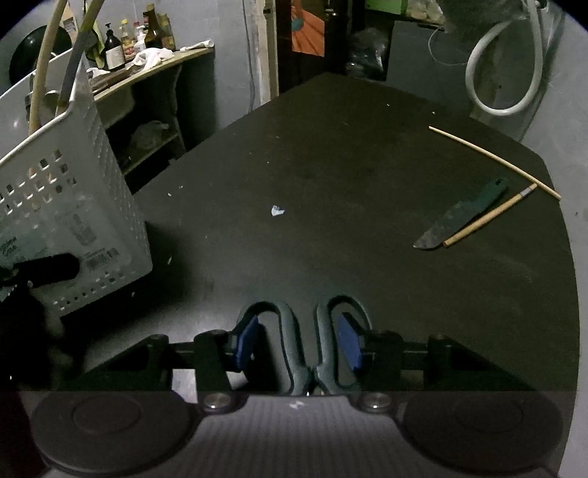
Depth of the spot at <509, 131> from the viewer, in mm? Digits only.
496
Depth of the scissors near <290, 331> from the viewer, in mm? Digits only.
170
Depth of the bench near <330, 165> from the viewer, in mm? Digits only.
279
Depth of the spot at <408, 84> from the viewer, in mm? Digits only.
890
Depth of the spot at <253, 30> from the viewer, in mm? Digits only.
689
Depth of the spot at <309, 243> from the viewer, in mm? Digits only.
217
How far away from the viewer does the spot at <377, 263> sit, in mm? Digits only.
205
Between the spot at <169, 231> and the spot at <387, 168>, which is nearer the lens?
spot at <169, 231>
